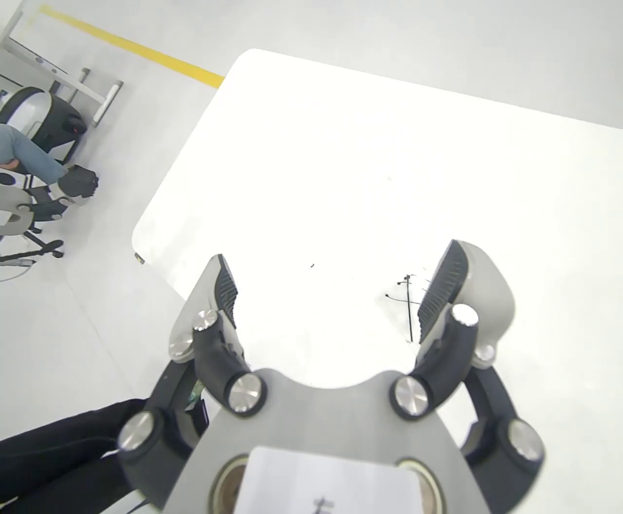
**Question:** From where this photo was taken, how far away is the surface at (200, 67)?
**Answer:** Roughly 1.70 m.

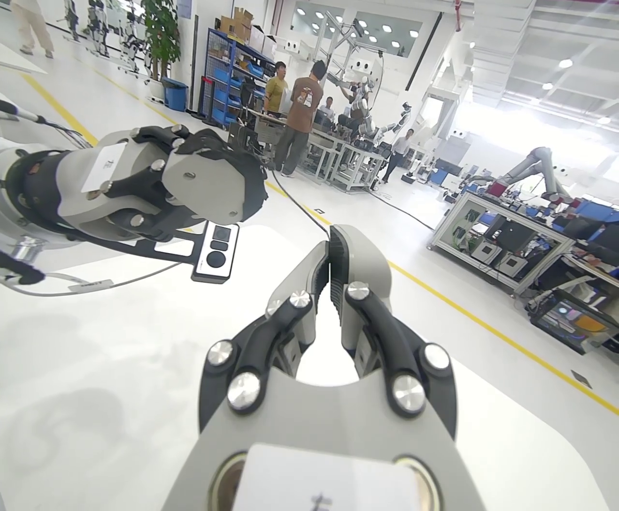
**Question:** From where this photo was taken, how far away is the surface at (522, 339)?
**Answer:** Roughly 2.04 m.

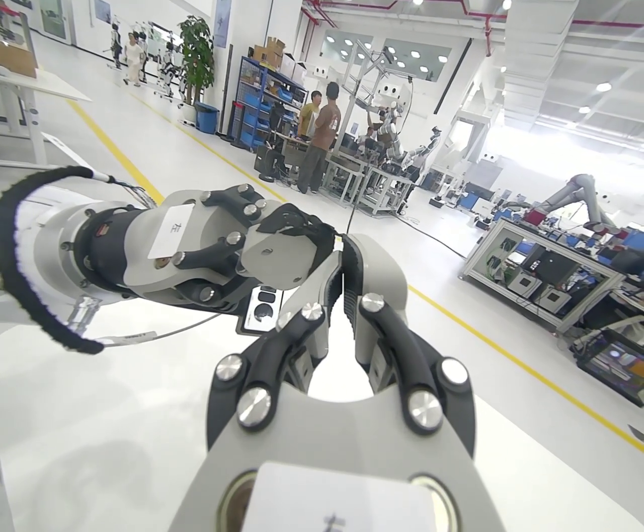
**Question:** From where this photo was taken, how far away is the surface at (275, 311)?
**Answer:** Roughly 0.22 m.

